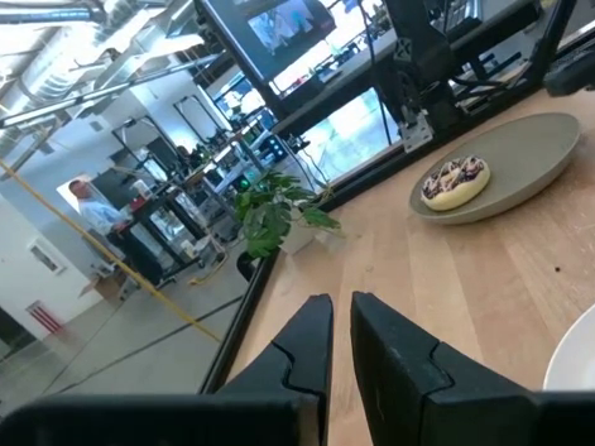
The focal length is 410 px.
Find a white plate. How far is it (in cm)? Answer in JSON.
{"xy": [594, 364], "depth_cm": 22.8}
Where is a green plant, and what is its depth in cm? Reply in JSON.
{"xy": [268, 201], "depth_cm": 64.8}
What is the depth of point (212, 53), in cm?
430.8
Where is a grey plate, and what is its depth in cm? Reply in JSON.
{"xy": [524, 149], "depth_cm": 46.0}
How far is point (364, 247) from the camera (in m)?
0.53
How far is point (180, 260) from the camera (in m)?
3.83
